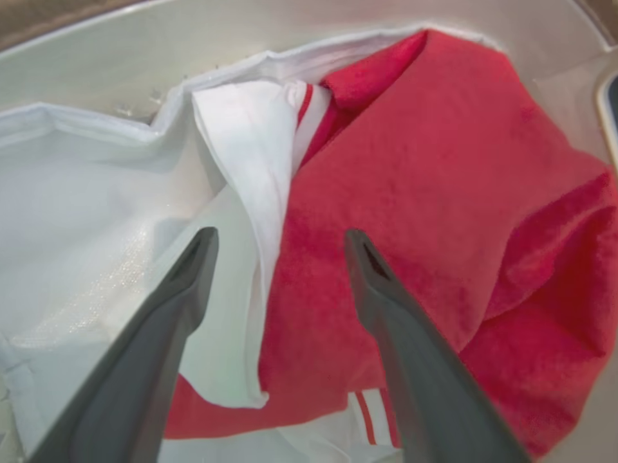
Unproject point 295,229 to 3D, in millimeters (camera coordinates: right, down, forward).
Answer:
(-5, -1, 115)

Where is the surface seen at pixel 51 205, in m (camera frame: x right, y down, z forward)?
(-0.099, -0.010, 0.109)

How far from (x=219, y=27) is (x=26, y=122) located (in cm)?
6.8

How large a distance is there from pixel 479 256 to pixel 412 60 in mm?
84

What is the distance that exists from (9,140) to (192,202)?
7.8cm

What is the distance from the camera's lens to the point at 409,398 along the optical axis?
2.54 inches

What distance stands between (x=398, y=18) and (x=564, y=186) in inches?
3.64

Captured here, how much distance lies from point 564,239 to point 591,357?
0.054 meters

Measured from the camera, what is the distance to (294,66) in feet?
0.423

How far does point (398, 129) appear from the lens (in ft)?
0.397

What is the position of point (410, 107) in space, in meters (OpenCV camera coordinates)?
(0.039, -0.048, 0.123)

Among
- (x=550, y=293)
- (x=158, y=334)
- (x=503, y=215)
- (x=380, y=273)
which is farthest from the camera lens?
(x=550, y=293)

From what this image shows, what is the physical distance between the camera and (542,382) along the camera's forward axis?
147mm

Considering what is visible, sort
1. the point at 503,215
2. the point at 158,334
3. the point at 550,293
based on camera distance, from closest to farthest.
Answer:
the point at 158,334, the point at 503,215, the point at 550,293

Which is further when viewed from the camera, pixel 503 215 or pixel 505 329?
pixel 505 329

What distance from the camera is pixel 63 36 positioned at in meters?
0.072

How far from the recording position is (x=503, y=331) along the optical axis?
15.7 centimetres

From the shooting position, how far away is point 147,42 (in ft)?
0.287

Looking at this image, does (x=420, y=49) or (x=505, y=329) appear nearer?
(x=420, y=49)

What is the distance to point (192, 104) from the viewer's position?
115 mm

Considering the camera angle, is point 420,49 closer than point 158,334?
No

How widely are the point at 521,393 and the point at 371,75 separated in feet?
0.506

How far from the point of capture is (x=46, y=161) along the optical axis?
0.317 feet
